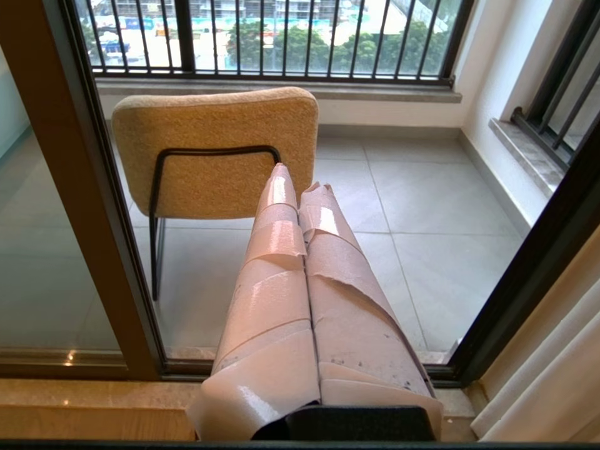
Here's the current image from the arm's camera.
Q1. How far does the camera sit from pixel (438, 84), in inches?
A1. around 89.6 in

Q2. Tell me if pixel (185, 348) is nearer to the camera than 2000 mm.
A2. yes

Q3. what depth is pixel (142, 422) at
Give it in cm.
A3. around 103.3 cm

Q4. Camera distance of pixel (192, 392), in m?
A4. around 1.109 m

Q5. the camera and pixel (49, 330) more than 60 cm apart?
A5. yes

